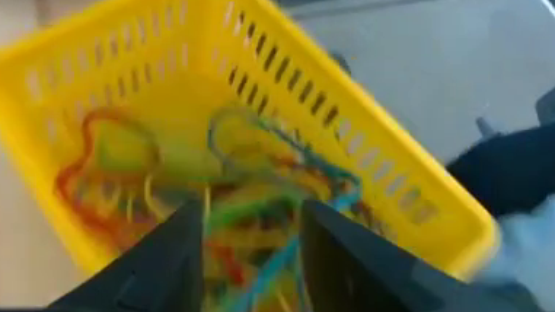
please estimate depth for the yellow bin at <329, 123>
Around 18.8 cm
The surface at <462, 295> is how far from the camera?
Around 6.9 cm
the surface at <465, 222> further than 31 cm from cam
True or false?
False
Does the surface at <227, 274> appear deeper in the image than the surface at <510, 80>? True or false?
False
